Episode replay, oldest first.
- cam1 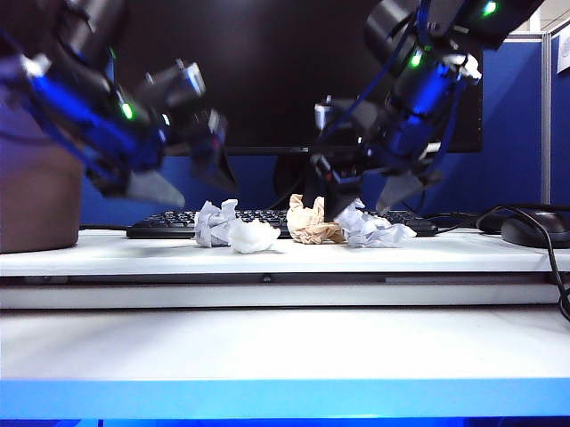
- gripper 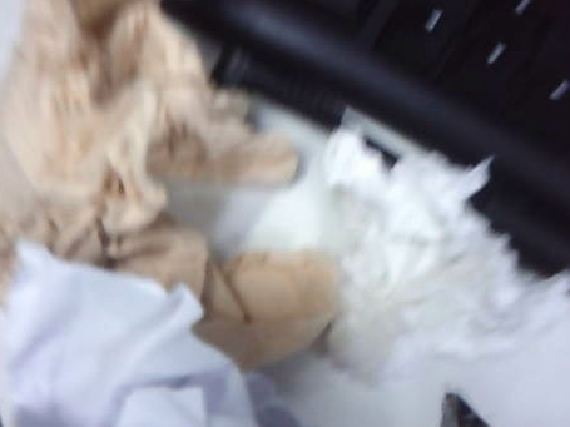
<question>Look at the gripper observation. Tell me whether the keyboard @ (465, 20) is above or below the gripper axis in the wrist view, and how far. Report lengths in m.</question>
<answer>In the wrist view, the vertical jog that puts the tool tip in line with the keyboard @ (465, 20) is 0.04m up.</answer>
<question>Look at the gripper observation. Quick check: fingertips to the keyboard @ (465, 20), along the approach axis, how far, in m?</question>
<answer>Along where the gripper points, the separation between its tips and the keyboard @ (465, 20) is 0.10m.</answer>
